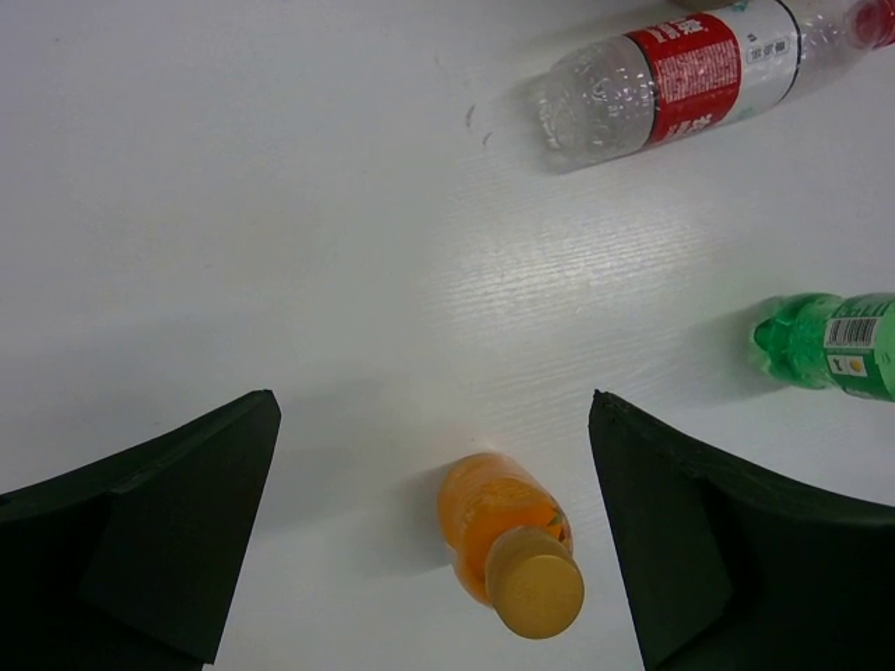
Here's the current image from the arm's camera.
Prompt: To bring the green bottle @ (821, 341) to the middle of the view, should the image content be dragged right or left?
Response: left

Prompt: After a horizontal flip (left swapped with right), which half of the image would the green bottle @ (821, 341) be in, left or right?
Response: left

Prompt: Rejecting the object shown higher in the frame, which of the orange bottle @ (508, 531) or the green bottle @ (821, 341) would be chosen?
Response: the orange bottle

